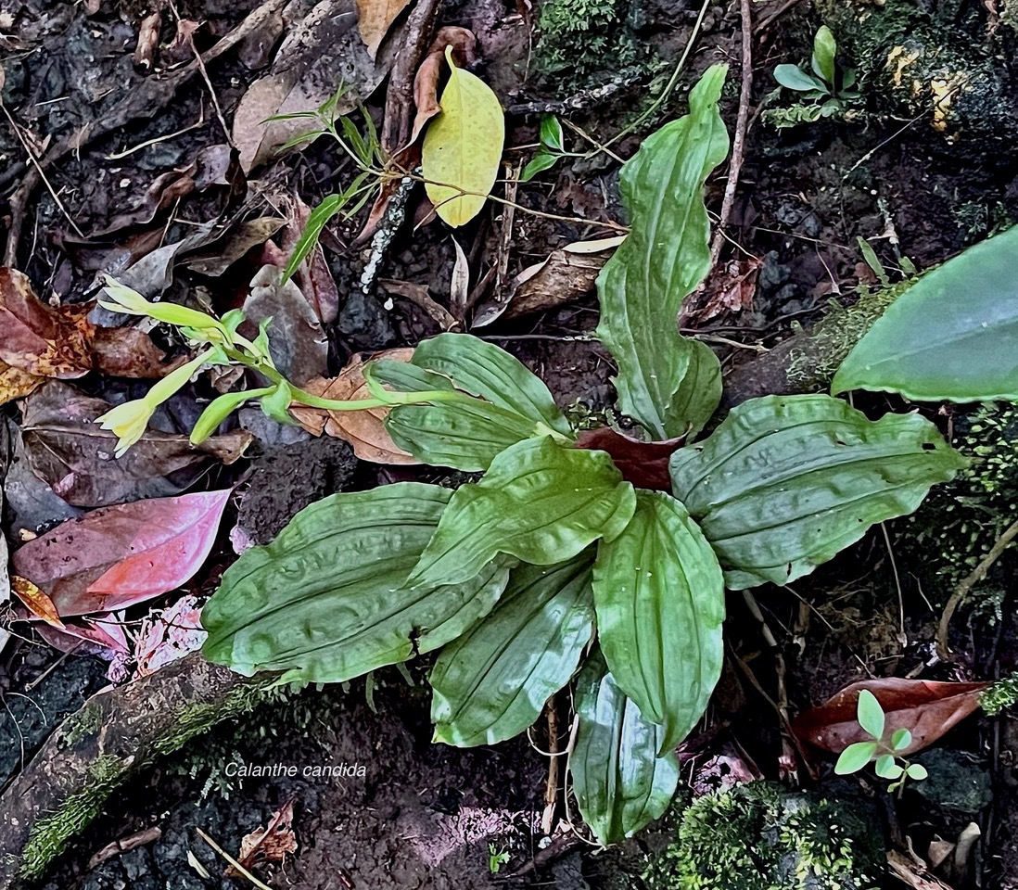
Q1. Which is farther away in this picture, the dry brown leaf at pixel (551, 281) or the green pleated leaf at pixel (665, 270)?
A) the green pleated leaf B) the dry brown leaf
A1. B) the dry brown leaf

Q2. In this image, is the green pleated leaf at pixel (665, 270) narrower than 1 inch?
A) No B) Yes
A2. A) No

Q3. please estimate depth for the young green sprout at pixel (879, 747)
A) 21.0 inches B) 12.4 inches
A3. A) 21.0 inches

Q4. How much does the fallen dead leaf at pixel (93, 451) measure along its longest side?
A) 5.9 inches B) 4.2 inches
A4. B) 4.2 inches

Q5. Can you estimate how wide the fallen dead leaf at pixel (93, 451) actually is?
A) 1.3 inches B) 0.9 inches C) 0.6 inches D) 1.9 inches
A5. D) 1.9 inches

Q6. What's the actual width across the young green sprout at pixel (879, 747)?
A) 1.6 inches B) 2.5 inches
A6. A) 1.6 inches

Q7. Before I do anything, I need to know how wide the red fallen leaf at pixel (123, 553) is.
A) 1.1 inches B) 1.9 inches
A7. B) 1.9 inches

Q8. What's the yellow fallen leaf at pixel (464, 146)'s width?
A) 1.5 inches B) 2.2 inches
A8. A) 1.5 inches

